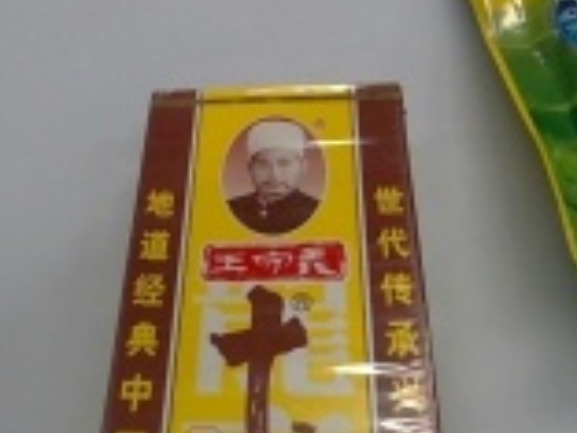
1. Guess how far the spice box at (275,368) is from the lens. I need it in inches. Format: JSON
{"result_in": 5.7}
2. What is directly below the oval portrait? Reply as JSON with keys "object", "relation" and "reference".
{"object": "red label with white characters", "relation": "below", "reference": "oval portrait"}
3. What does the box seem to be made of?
It seems to be made of thin cardboard, possibly with a clear plastic wrap.
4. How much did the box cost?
I can't tell its price from the photo.
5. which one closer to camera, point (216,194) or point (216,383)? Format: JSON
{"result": "point (216,383)"}
